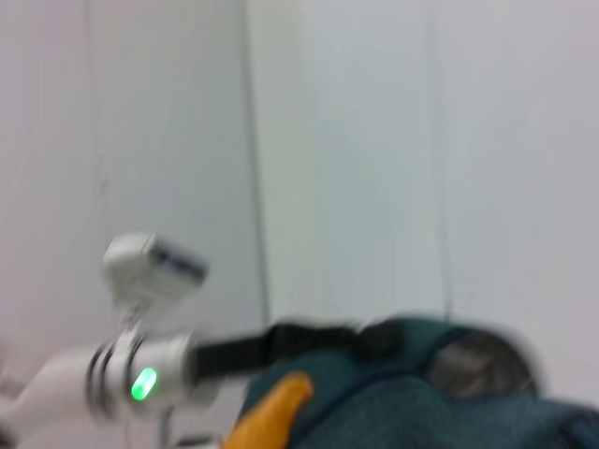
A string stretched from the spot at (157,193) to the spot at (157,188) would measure 0.01 m.
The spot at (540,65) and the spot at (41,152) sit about 1.09 m from each other.
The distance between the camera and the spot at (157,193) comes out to 1.32 m.
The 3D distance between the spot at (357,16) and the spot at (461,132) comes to 0.28 m.
